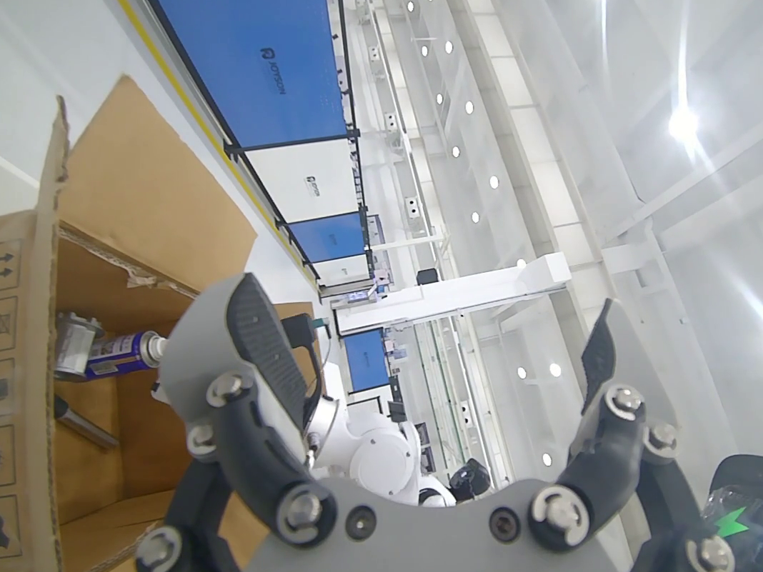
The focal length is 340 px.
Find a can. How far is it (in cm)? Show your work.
Pixel: (141, 350)
Endpoints: (122, 336), (129, 372)
Size in the image = sqrt((129 - 122)^2 + (372 - 336)^2) = 37 px
Real size: about 4.1 cm
Distance = focal length * real size / size in the image = 340 * 4.1 / 37 = 37.7 cm
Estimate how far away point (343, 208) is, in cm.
385.8
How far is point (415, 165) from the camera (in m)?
8.162
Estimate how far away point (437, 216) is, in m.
8.043
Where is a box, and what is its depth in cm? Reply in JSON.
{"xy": [132, 227], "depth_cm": 28.2}
